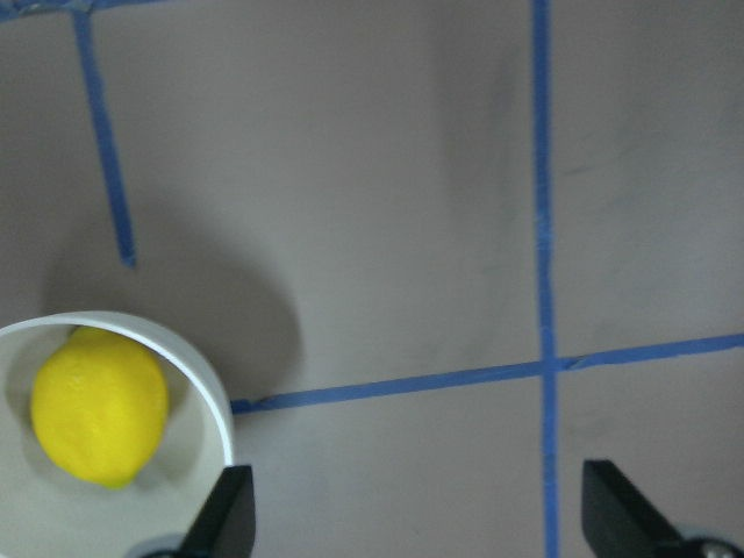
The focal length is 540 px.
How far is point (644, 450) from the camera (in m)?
0.362
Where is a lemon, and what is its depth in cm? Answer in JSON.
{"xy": [99, 395], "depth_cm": 27.6}
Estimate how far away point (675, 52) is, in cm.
30.0
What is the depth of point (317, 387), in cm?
34.1
